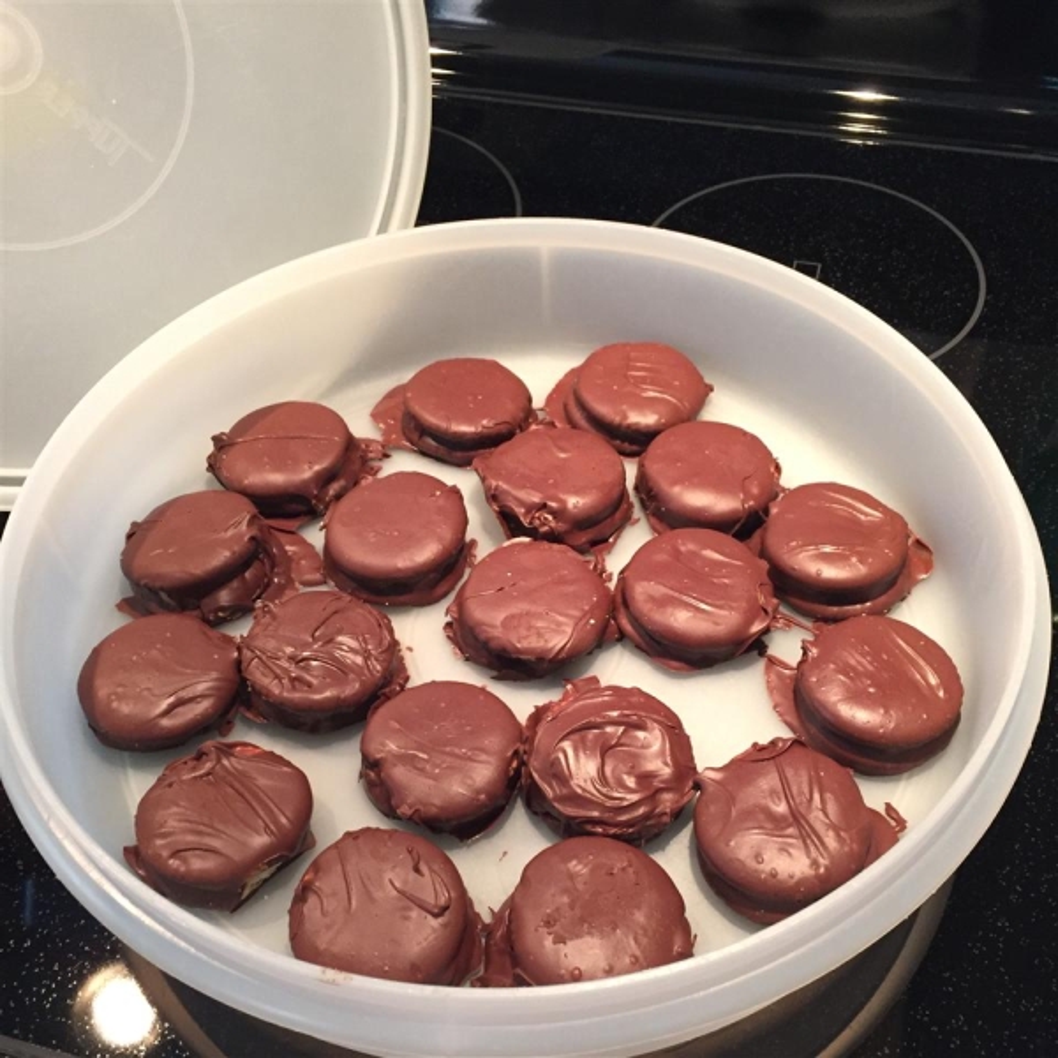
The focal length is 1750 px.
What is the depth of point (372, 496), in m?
0.67
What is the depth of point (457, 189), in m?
0.79
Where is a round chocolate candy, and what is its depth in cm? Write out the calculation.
Location: (586, 917)
Edges: (485, 942), (679, 894)
Size in the image = √((679 - 485)² + (942 - 894)²) = 200 px
Physical size ≈ 6.4 cm
Depth = focal length · physical size / size in the image = 1750 · 6.4 / 200 = 56.0 cm
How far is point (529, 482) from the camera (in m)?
0.67
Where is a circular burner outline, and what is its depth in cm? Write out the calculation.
Location: (873, 187)
Edges: (697, 191), (986, 283)
Size in the image = √((986 - 697)² + (283 - 191)²) = 303 px
Physical size ≈ 12.7 cm
Depth = focal length · physical size / size in the image = 1750 · 12.7 / 303 = 73.3 cm
